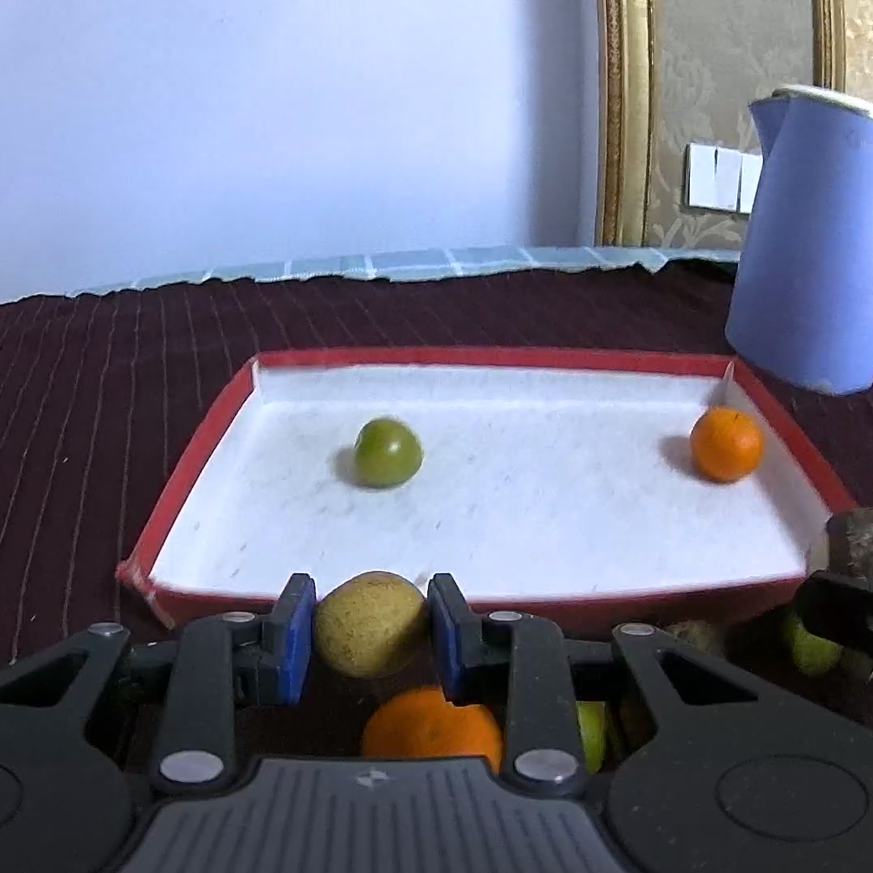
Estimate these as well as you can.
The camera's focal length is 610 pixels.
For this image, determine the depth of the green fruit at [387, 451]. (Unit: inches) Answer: 11.6 in
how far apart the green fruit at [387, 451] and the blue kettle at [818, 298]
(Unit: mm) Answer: 351 mm
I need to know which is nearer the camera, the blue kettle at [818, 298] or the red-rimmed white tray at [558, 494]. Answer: The red-rimmed white tray
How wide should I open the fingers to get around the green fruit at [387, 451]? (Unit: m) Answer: 0.034 m
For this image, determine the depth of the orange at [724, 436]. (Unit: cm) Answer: 28.2 cm
